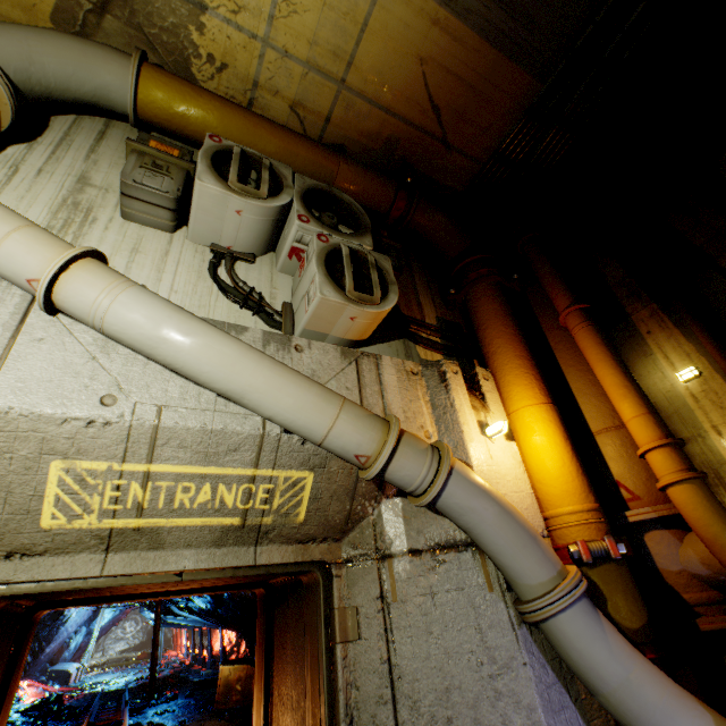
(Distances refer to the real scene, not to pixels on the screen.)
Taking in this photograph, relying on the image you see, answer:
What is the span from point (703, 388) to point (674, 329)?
0.74 m

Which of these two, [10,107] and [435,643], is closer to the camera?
[435,643]

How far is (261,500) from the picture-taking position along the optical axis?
2.44 meters

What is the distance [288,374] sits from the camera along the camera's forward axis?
7.41 feet

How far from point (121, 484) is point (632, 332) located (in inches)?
219

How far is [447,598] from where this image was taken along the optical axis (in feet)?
8.07

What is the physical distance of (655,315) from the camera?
4.44 meters

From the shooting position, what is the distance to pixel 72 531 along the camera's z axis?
2.01 m

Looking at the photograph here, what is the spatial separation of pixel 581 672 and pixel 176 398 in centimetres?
282

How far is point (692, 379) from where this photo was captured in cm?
400

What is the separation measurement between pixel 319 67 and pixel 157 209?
2.51m

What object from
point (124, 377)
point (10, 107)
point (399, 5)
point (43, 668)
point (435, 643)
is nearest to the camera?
point (124, 377)

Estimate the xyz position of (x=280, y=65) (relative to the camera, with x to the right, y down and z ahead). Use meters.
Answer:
(-0.89, -3.24, 3.95)

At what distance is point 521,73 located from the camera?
4254 millimetres

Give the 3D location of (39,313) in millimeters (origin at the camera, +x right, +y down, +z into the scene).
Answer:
(-1882, -287, 2109)

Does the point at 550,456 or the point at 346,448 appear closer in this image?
the point at 346,448

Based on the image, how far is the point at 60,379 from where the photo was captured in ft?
6.50

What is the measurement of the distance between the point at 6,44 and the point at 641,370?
6750 mm

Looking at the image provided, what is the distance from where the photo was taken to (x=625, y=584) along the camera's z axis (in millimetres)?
2627

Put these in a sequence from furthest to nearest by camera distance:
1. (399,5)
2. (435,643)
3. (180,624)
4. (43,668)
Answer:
(43,668)
(180,624)
(399,5)
(435,643)

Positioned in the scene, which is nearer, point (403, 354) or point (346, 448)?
point (346, 448)

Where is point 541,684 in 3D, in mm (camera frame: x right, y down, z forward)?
(1079, 1941, 2191)

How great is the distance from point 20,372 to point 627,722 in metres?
3.67
